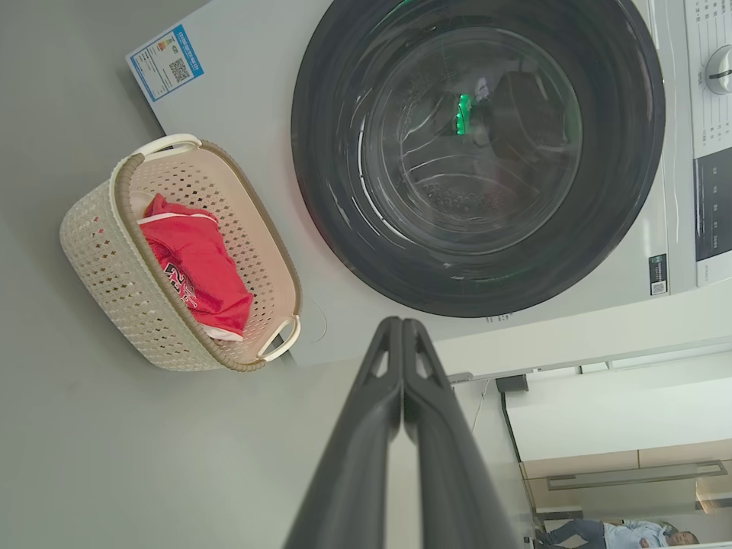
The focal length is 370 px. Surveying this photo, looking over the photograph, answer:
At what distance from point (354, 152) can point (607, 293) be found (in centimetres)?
41.5

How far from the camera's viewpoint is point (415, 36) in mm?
416

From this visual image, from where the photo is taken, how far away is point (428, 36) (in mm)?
418

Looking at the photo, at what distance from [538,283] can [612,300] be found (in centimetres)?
13.2

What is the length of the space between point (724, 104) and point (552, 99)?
0.211m

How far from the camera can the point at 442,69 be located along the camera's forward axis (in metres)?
0.445

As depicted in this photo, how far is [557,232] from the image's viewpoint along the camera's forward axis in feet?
1.535

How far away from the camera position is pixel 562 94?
41.7 centimetres

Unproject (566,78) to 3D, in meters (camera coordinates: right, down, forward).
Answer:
(0.227, -0.224, 0.405)

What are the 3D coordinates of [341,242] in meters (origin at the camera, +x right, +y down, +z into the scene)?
(-0.031, -0.043, 0.525)

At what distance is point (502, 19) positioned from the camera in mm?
392

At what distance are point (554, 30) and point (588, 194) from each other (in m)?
0.188

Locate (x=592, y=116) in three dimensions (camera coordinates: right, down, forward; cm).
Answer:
(26.4, -18.5, 41.0)

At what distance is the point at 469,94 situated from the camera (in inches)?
18.19

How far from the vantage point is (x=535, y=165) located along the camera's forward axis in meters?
0.466

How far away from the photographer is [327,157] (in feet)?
1.561

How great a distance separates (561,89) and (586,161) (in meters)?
0.089

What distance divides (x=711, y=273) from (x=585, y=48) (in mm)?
370
